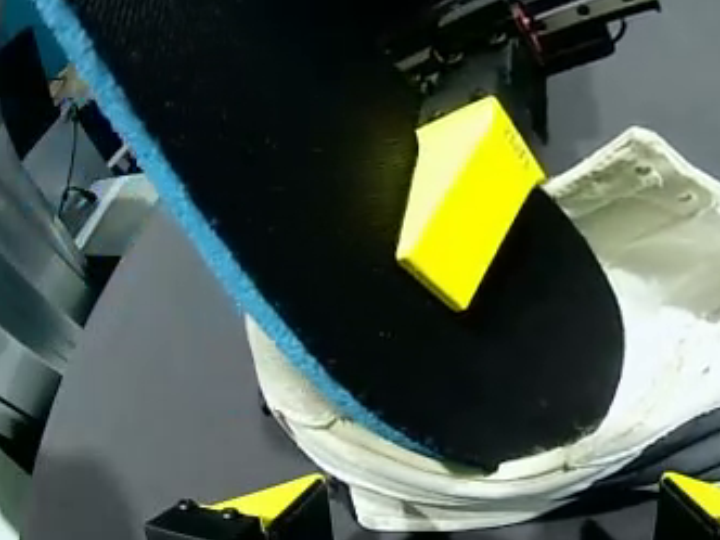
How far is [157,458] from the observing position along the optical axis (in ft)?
0.744

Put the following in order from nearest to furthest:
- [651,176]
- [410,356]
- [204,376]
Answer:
[410,356] → [651,176] → [204,376]

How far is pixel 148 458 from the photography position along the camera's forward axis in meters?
0.228

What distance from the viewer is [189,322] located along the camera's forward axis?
27.8cm

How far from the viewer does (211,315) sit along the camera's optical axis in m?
0.275

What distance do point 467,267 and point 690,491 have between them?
0.261ft

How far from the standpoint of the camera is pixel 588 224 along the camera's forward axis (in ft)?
0.419

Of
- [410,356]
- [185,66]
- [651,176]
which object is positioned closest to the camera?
[185,66]

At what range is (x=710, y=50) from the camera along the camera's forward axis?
32.7cm

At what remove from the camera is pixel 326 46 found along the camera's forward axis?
0.267ft

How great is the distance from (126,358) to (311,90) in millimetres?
266

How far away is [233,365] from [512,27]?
0.211 m

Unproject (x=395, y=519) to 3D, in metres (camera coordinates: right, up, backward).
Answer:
(0.009, -0.097, -0.162)

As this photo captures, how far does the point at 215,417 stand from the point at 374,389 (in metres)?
0.188

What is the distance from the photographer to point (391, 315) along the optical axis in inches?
3.10

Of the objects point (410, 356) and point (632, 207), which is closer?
point (410, 356)

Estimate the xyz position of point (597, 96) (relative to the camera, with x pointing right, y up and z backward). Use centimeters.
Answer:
(17.5, 14.2, -30.8)

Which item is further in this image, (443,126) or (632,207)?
(632,207)

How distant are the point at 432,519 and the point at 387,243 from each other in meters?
0.127

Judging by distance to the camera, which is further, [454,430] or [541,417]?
[541,417]

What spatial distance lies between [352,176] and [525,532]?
0.504 ft

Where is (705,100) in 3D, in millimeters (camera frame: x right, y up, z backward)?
(266, 151, -279)

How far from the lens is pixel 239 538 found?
68mm
